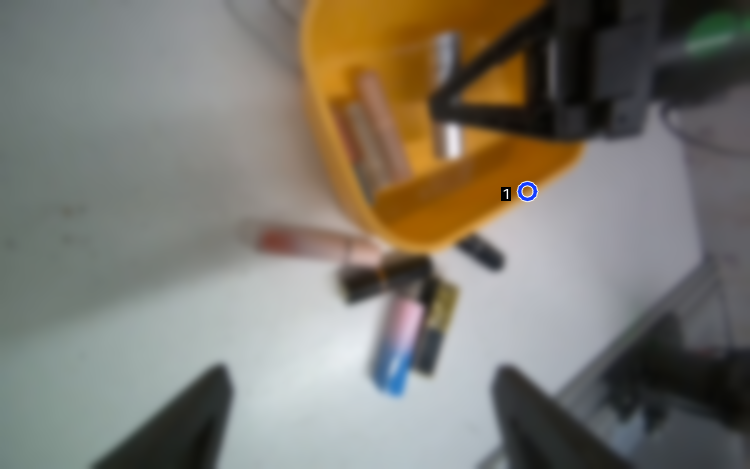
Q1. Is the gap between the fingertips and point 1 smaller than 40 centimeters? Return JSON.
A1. {"result": true}

